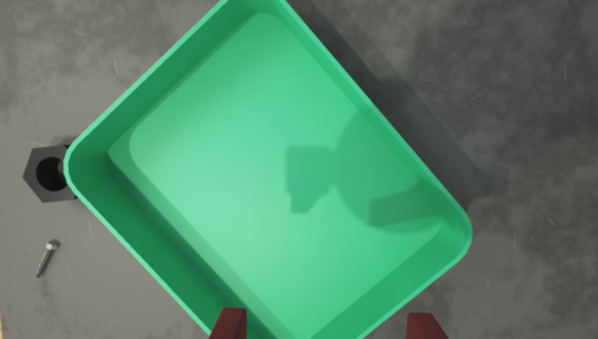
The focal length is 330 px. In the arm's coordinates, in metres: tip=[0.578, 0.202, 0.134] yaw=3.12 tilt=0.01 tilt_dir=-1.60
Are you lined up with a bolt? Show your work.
Bolt: pixel (46, 258)
Spot straight below the gripper: (317, 244)
Offset right in the picture ≈ -0.208 m
Offset up in the picture ≈ -0.014 m
Picture right, in the arm's axes = (cos(yaw), sin(yaw)) = (cos(3.12), sin(3.12)) = (-1.000, 0.022)
Picture up, in the arm's axes = (-sin(yaw), cos(yaw)) = (-0.022, -1.000)
Move = offset right * picture right + offset up * picture up = -0.208 * (-1.000, 0.022) + (-0.014) * (-0.022, -1.000) = (0.208, 0.009) m
Target = tip + move = (0.578, 0.202) + (0.208, 0.009) = (0.786, 0.211) m
Length of the move = sqrt(0.208^2 + 0.009^2) = 0.208 m
Lined up (within 0.02 m)? 0.208 >= 0.02, so no
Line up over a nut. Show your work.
Nut: pixel (47, 174)
Spot straight below the gripper: (317, 244)
Offset right in the picture ≈ -0.198 m
Offset up in the picture ≈ 0.051 m
Picture right, in the arm's axes = (cos(yaw), sin(yaw)) = (cos(3.12), sin(3.12)) = (-1.000, 0.022)
Picture up, in the arm's axes = (-sin(yaw), cos(yaw)) = (-0.022, -1.000)
Move = offset right * picture right + offset up * picture up = -0.198 * (-1.000, 0.022) + 0.051 * (-0.022, -1.000) = (0.197, -0.055) m
Target = tip + move = (0.578, 0.202) + (0.197, -0.055) = (0.775, 0.147) m
Length of the move = sqrt(0.197^2 + (-0.055)^2) = 0.205 m
Already lined up (within 0.02 m)? 0.205 >= 0.02, so no
